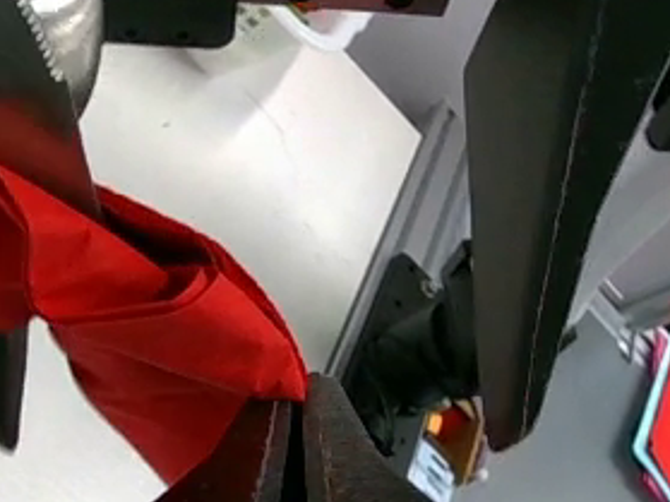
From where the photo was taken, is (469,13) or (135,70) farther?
(469,13)

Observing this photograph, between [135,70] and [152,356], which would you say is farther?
[135,70]

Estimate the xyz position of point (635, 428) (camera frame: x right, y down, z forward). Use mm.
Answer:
(281, 167, 885)

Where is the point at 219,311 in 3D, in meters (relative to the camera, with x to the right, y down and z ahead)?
(-0.015, 0.008, 0.123)

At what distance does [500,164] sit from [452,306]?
1.365 feet

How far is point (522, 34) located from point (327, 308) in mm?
502

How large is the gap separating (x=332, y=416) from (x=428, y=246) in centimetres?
65.6

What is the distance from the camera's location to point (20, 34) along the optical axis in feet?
0.375

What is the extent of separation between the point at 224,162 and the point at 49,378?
21.7 cm

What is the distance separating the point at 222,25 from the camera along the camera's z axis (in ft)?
0.609

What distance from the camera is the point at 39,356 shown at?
48.2 centimetres

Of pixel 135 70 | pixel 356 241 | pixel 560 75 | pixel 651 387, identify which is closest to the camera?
pixel 560 75

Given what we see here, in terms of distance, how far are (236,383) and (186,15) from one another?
0.084 m

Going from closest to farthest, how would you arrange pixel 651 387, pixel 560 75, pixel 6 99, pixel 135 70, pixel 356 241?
pixel 6 99
pixel 560 75
pixel 135 70
pixel 356 241
pixel 651 387

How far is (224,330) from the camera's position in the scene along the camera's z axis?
4.88 inches

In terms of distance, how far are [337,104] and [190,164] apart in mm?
187

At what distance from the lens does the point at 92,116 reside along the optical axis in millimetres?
575

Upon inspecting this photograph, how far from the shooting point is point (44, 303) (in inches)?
4.65

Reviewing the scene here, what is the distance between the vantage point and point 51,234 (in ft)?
0.380

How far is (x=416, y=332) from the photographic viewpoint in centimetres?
62.8

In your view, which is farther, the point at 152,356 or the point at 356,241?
the point at 356,241

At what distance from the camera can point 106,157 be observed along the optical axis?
0.571 metres

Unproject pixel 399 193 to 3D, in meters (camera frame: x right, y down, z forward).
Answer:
(0.053, -0.047, 0.783)
